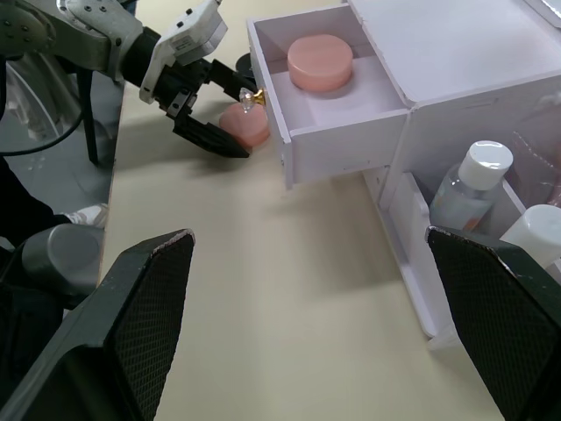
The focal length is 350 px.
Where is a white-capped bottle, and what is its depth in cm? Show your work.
Pixel: (468, 190)
Endpoints: (447, 174), (495, 198)
Apparent span = √((495 − 447)² + (198 − 174)²) = 54 px
True span ≈ 3.2 cm
Depth = focal length × true span / apparent span = 350 × 3.2 / 54 = 20.7 cm
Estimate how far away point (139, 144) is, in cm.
36.2
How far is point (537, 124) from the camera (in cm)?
22.7
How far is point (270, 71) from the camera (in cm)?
30.0
